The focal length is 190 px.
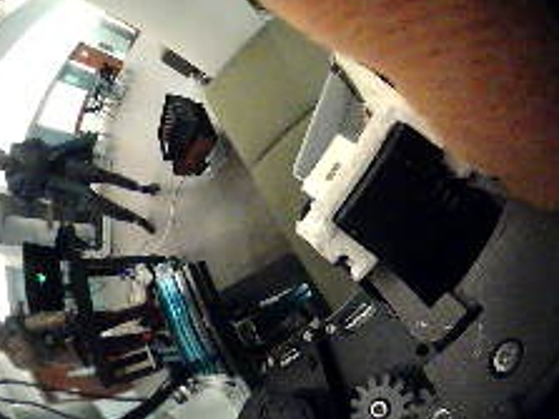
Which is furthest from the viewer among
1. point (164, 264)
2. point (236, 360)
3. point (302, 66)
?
point (164, 264)

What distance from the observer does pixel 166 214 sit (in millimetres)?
1671

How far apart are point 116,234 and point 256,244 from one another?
282.2 cm

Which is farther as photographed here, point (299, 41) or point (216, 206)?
point (216, 206)

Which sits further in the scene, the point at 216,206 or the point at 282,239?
the point at 216,206

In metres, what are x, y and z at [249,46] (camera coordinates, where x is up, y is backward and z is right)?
(0.786, -0.703, -0.130)

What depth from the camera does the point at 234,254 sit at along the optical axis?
123.5cm

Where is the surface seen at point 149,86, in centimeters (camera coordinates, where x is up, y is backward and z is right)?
(222.0, -248.3, -233.9)

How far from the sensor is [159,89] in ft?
7.324

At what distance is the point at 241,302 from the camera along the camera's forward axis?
2.471 feet

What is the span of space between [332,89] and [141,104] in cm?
373.5

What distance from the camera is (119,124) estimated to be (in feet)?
10.181

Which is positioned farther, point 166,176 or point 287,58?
point 166,176

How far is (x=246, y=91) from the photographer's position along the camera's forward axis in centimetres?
68.1

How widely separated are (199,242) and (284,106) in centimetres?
121.4

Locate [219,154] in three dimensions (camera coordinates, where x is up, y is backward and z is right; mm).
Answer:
(414, -1329, -450)

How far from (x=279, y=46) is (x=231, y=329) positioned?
0.977 meters

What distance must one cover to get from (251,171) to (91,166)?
1.679 m

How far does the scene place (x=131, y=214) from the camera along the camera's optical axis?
1.561m

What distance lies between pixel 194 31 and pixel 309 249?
1.212 m

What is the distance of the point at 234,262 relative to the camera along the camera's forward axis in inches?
48.37

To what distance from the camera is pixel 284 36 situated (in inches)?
24.17

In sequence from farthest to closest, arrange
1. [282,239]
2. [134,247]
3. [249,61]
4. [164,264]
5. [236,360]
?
[134,247], [164,264], [282,239], [249,61], [236,360]
